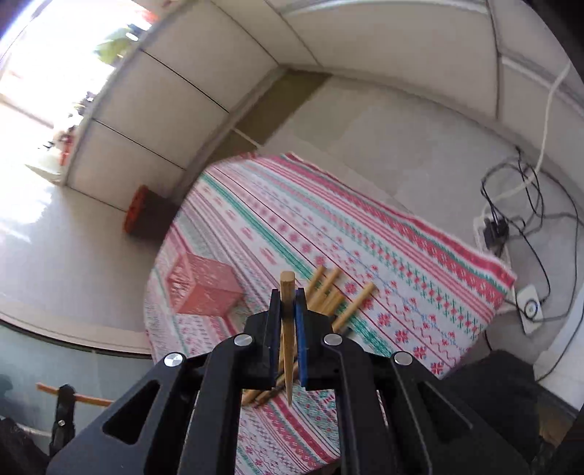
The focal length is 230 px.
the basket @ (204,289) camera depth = 30.0 cm
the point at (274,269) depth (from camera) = 33.3 cm
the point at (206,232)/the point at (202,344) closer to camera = The point at (202,344)
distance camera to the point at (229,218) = 43.9 cm
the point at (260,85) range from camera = 104.7 cm
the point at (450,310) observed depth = 17.9 cm
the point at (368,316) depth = 23.3 cm
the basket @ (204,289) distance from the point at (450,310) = 30.9 cm
